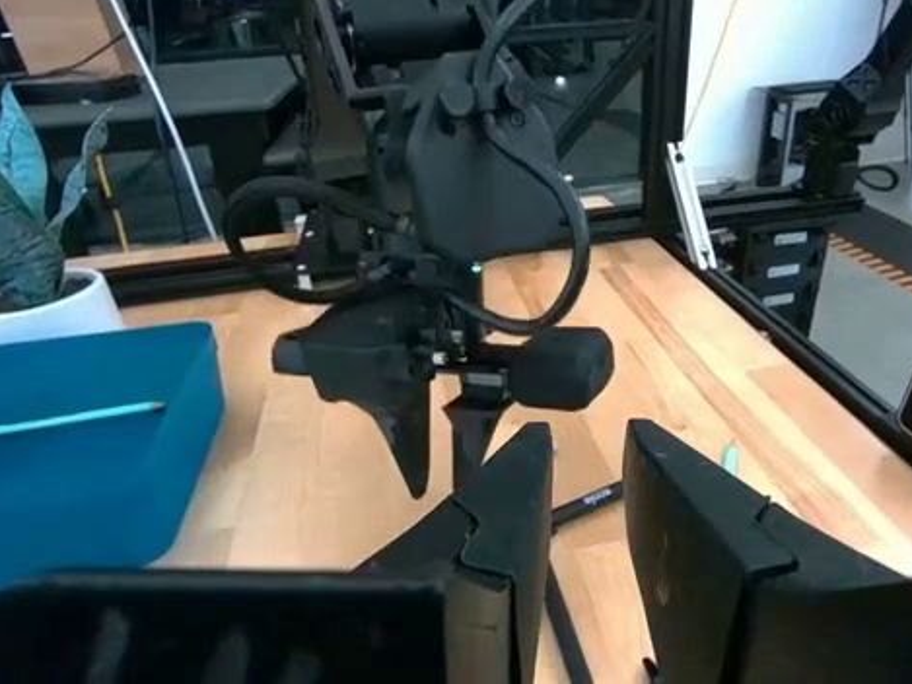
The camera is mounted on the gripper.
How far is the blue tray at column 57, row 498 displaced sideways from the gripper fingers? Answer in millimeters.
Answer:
left: 255mm
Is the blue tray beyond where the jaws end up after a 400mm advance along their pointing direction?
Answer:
nope
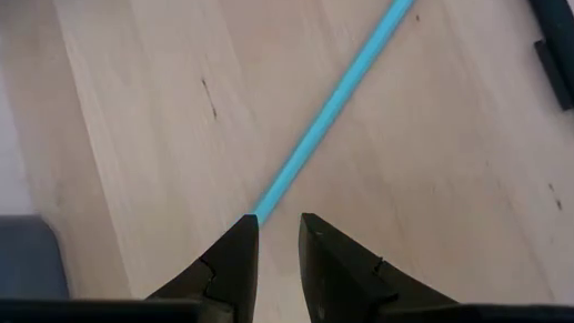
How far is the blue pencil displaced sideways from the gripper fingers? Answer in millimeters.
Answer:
right: 7mm
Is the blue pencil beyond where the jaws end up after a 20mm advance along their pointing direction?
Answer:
yep
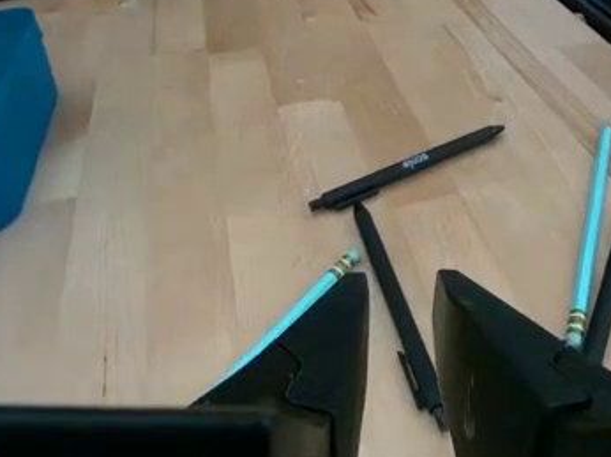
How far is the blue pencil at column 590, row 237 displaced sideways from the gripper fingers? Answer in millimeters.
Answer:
right: 120mm
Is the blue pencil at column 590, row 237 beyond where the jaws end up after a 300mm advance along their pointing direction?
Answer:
nope
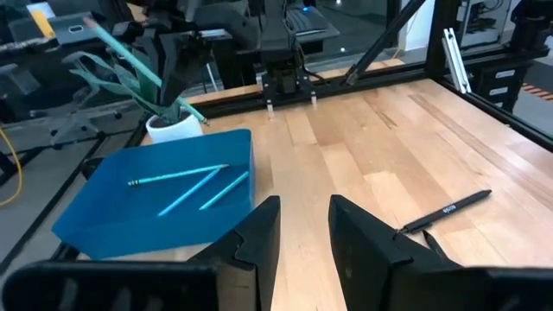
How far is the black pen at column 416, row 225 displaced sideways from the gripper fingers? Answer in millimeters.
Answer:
right: 157mm
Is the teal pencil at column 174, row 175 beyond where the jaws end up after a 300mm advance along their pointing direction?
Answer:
yep
